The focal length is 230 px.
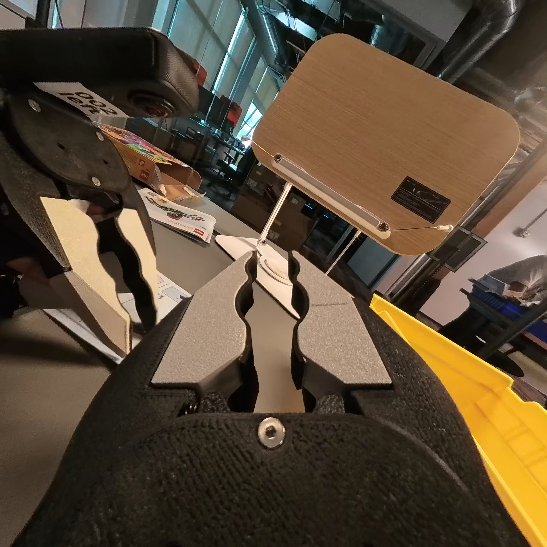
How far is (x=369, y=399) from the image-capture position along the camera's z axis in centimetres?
6.0

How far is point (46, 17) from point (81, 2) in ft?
9.777

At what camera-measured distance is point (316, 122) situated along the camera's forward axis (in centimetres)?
36.5

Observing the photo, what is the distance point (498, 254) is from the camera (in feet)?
12.765

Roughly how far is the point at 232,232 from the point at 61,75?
1.190 feet

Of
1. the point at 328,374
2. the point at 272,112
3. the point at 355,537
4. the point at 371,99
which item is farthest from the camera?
the point at 272,112

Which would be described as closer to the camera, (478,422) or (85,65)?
(85,65)

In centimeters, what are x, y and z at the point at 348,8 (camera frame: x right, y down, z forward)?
(86.2, -305.7, 264.6)

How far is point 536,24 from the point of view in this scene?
2.066m

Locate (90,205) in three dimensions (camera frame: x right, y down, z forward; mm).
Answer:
(-128, -48, 160)

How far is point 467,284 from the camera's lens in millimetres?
3858

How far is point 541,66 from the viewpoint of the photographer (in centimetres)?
203.9

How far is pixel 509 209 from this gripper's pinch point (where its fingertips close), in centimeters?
310.0

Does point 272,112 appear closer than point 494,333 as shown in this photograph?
Yes

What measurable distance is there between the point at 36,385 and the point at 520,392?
5283mm

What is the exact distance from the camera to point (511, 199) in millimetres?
2170

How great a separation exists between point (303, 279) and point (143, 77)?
0.413ft

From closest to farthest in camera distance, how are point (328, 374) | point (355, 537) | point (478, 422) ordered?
point (355, 537) → point (328, 374) → point (478, 422)

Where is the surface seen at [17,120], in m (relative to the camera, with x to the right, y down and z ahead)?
(-0.126, -0.075, 0.113)

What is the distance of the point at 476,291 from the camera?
2.067 meters

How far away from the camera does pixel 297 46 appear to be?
4.322 meters

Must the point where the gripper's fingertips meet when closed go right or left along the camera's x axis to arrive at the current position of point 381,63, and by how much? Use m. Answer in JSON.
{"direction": "right", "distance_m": 0.164}

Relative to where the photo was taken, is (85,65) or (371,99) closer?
(85,65)

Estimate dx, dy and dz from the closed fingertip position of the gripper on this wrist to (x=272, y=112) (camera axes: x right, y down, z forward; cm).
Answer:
(-0.1, -25.4, 22.7)

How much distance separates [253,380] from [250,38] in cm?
675.8

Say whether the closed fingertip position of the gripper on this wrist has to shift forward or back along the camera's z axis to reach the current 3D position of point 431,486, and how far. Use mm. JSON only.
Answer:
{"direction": "back", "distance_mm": 111}

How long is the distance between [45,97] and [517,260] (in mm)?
5649
